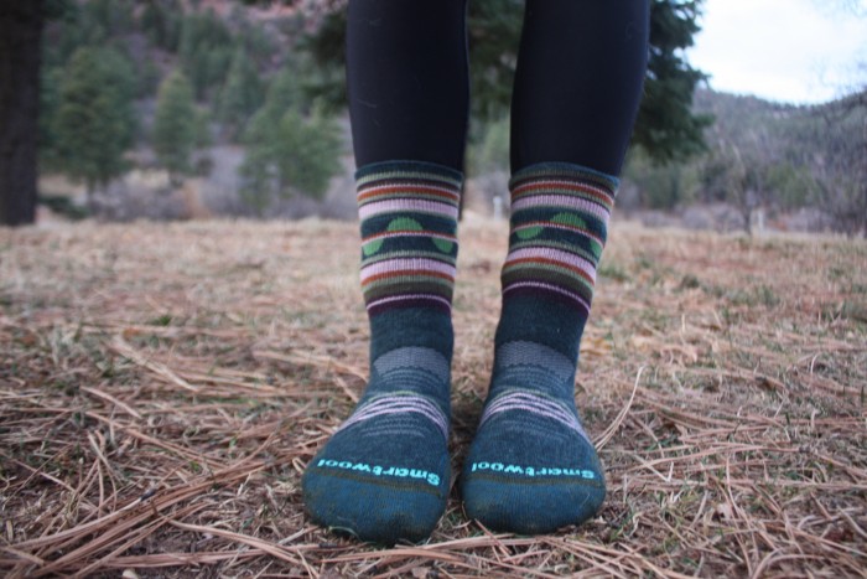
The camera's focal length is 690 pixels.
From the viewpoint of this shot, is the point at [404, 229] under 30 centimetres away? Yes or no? no
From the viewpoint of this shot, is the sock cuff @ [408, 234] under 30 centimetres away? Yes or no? no
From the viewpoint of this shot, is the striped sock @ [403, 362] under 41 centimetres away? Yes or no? no
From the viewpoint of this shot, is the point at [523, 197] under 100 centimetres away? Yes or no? yes
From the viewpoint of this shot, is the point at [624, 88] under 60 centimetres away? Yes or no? yes
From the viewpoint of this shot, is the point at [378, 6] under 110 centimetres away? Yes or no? yes
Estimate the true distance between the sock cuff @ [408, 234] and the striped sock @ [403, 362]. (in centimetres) 9.6 centimetres
